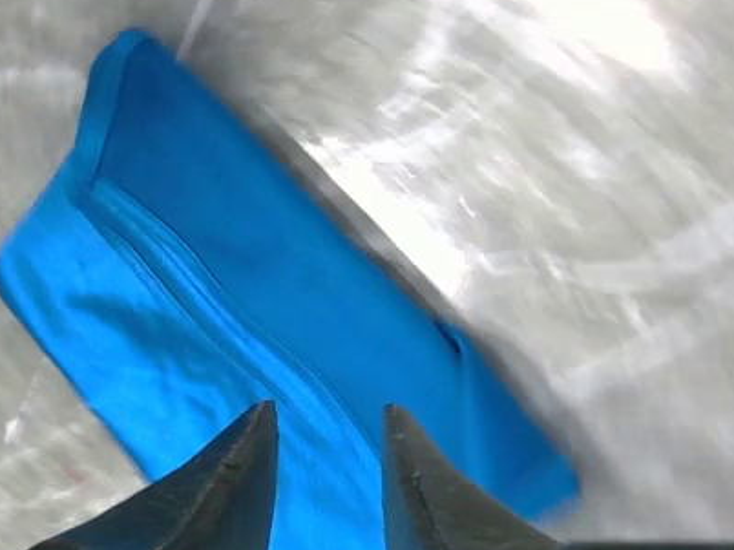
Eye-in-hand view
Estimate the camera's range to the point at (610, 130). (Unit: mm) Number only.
224

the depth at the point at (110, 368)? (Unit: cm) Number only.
33.6

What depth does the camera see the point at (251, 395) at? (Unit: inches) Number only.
11.9

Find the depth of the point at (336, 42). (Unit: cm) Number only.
26.3

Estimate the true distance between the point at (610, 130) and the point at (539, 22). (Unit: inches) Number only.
1.6

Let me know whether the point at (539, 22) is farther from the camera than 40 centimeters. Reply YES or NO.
NO.

